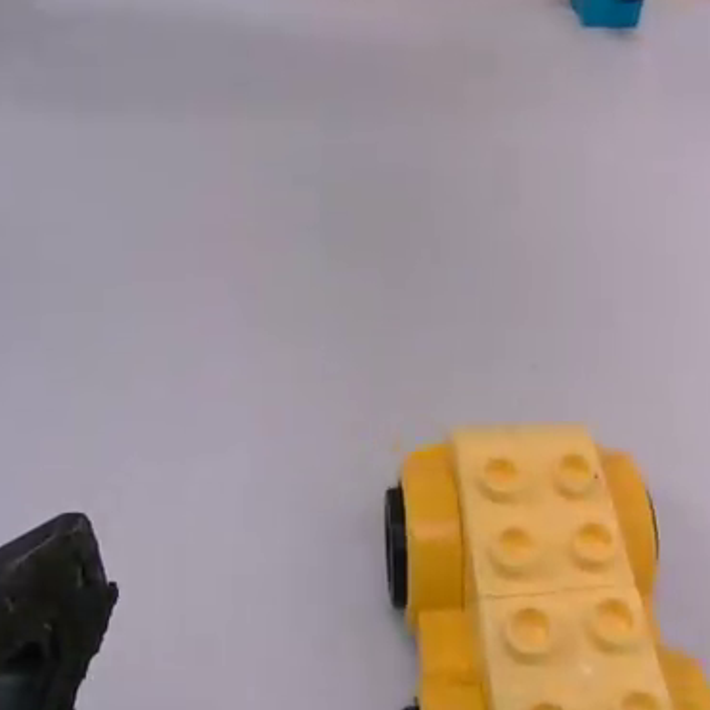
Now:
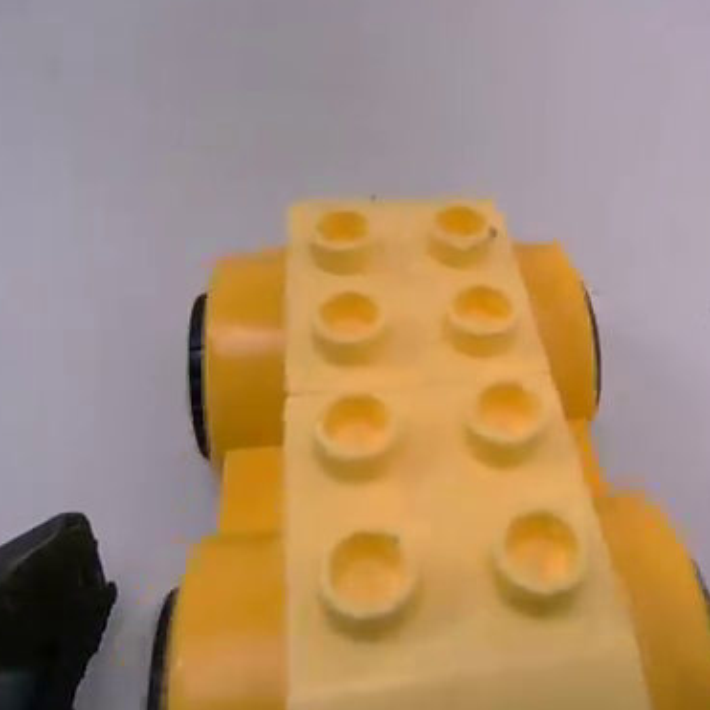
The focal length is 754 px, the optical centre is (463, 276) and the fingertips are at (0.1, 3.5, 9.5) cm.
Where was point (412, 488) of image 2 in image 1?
[564, 671]
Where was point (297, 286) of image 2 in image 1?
[474, 514]
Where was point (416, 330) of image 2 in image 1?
[554, 554]
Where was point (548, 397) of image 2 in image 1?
[636, 605]
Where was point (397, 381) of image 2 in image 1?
[547, 594]
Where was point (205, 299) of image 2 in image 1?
[401, 494]
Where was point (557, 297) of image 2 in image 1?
[633, 508]
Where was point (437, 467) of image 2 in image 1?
[576, 657]
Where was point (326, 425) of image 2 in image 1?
[511, 628]
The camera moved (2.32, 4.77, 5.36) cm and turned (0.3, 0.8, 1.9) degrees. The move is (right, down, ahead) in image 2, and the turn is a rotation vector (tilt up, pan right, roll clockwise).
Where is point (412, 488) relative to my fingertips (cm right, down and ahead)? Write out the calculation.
In image 1: (564, 671)
Lens distortion: small
With the camera's turn undone = (564, 671) rotated by (-0.3, -0.8, -1.9) degrees = (567, 672)
Shift in y = 672 − 488 = 184 px
Pixels from centre = 672 − 276 = 396 px
Depth = (focal length × move down − pixels from centre × move ahead) ÷ shift = (754 × 4.77 − 396 × 5.36) ÷ 184 = (3596.58 − 2122.56) ÷ 184 = 1474.02 ÷ 184 = 8.0 cm
Right of the camera = (x − centre x) × depth ÷ focal length = (412 − 463) × 8.0 ÷ 754 = -0.5 cm
Down from the camera = (y − centre y) × depth ÷ focal length = (488 − 276) × 8.0 ÷ 754 = 2.2 cm
Offset = (right, down, depth) − fingertips = (-0.5, 2.2, 8.0) − (0.1, 3.5, 9.5) = (-0.6, -1.3, -1.5) cm
Is that point where the fingertips would close? maybe
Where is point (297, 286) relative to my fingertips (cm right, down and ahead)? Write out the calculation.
In image 1: (474, 514)
Lens distortion: small
With the camera's turn undone = (474, 514) rotated by (-0.3, -0.8, -1.9) degrees = (471, 518)
Shift in y = 518 − 286 = 232 px
Pixels from centre = 518 − 276 = 242 px
Depth = (focal length × move down − pixels from centre × move ahead) ÷ shift = (754 × 4.77 − 242 × 5.36) ÷ 232 = (3596.58 − 1297.12) ÷ 232 = 2299.46 ÷ 232 = 9.9 cm
Right of the camera = (x − centre x) × depth ÷ focal length = (297 − 463) × 9.9 ÷ 754 = -2.2 cm
Down from the camera = (y − centre y) × depth ÷ focal length = (286 − 276) × 9.9 ÷ 754 = 0.1 cm
Offset = (right, down, depth) − fingertips = (-2.2, 0.1, 9.9) − (0.1, 3.5, 9.5) = (-2.3, -3.4, 0.4) cm
Is that point where the fingertips would close? no
